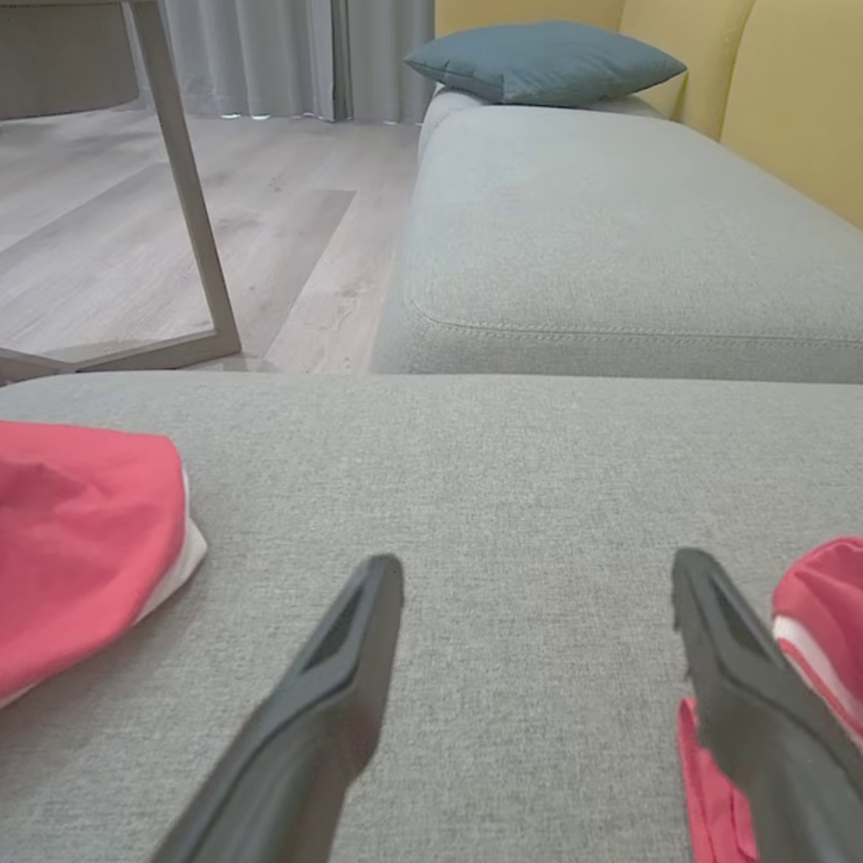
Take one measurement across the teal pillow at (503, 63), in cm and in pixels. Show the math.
Actual span ≈ 63.9 cm
Endpoints: (407, 63), (681, 63)
Span in the image = 681 - 407 = 274 px
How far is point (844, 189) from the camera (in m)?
0.940
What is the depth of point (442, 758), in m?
0.187
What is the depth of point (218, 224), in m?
1.794
